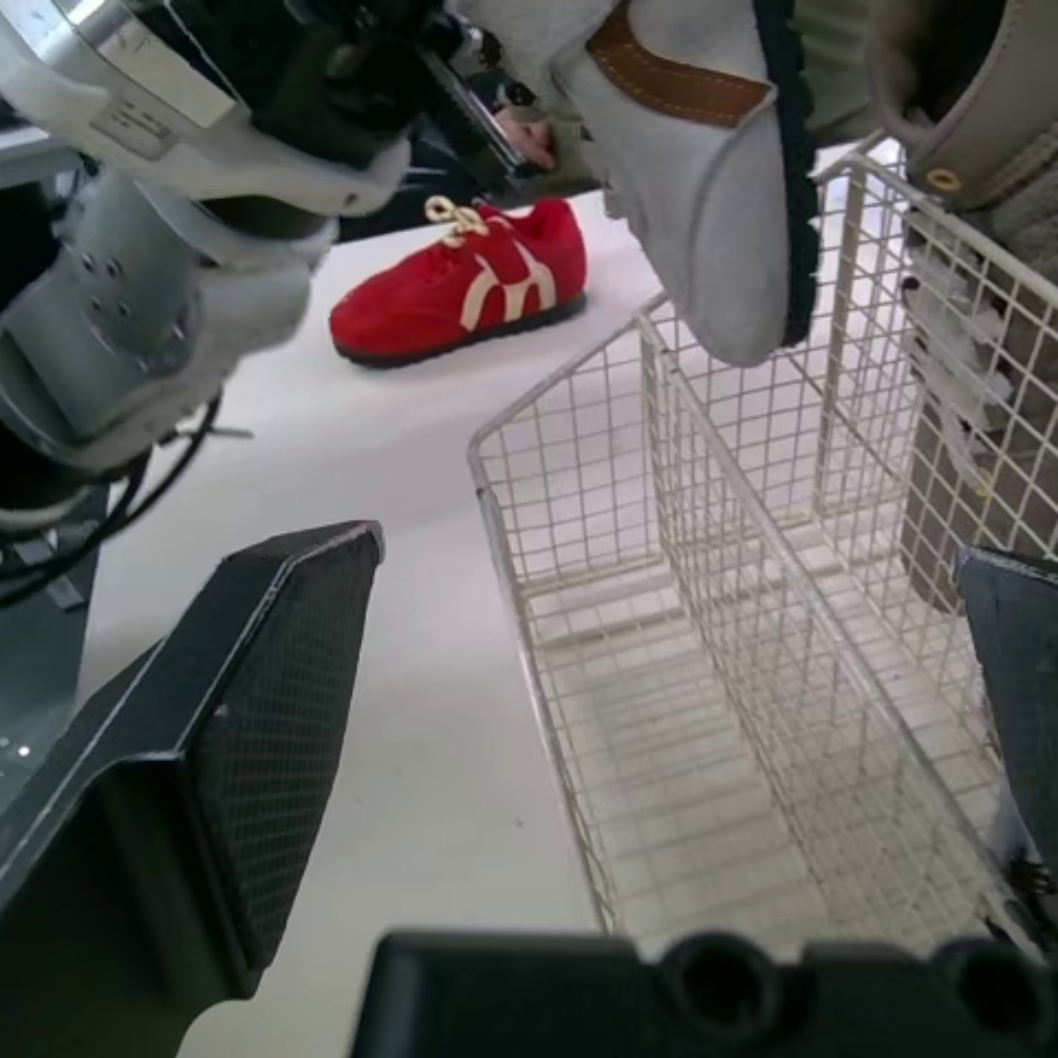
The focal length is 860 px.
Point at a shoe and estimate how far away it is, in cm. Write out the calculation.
Location: (508, 274)
Edges: (335, 306), (581, 236)
Span in the image = √((581 - 335)² + (306 - 236)²) = 256 px
True span ≈ 15.8 cm
Depth = focal length · true span / span in the image = 860 · 15.8 / 256 = 53.1 cm
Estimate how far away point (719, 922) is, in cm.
24.9
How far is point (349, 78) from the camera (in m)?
0.174
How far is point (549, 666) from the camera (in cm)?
32.9
